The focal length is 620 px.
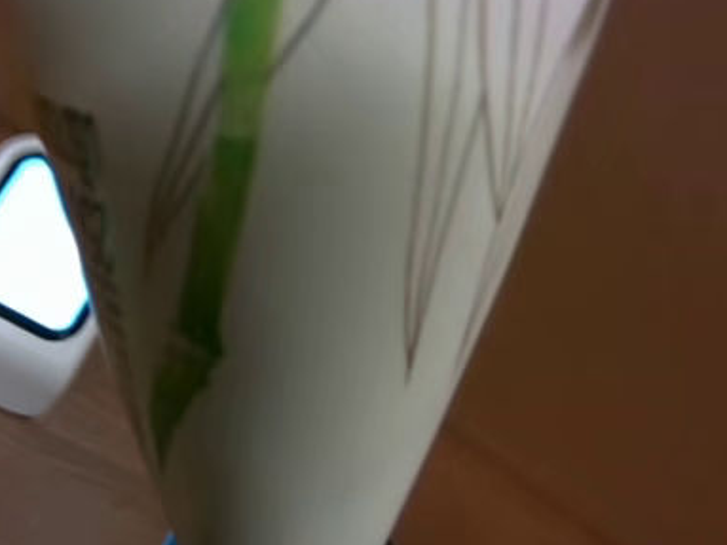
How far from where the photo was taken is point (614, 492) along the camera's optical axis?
58.1cm

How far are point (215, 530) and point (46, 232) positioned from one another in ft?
0.862

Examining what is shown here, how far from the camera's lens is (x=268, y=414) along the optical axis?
0.060m

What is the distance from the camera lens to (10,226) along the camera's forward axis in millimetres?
273

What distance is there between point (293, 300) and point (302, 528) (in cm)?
2.4

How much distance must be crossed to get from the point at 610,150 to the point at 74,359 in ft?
1.035

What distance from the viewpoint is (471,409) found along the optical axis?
53.2 centimetres

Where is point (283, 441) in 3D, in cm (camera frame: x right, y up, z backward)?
(-0.8, -1.7, -6.1)

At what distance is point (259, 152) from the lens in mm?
53

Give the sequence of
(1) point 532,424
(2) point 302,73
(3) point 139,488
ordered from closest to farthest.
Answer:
(2) point 302,73 < (3) point 139,488 < (1) point 532,424

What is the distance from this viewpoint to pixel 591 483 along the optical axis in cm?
57.7

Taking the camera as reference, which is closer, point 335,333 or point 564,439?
point 335,333

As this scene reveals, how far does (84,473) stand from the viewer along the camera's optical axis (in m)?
0.321

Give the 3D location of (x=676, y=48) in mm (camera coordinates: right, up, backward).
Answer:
(157, 114, -338)

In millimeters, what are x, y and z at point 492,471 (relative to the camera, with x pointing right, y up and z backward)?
(106, -168, -534)

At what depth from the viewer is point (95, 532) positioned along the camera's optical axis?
12.33 inches

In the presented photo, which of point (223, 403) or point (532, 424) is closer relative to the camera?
point (223, 403)

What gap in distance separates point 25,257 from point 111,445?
0.409 feet

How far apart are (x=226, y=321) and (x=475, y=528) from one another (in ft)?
1.629

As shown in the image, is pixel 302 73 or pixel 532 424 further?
pixel 532 424

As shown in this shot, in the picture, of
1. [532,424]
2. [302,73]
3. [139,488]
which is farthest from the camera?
[532,424]

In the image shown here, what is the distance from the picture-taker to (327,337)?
6.0cm

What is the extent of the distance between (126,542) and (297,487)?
0.316m
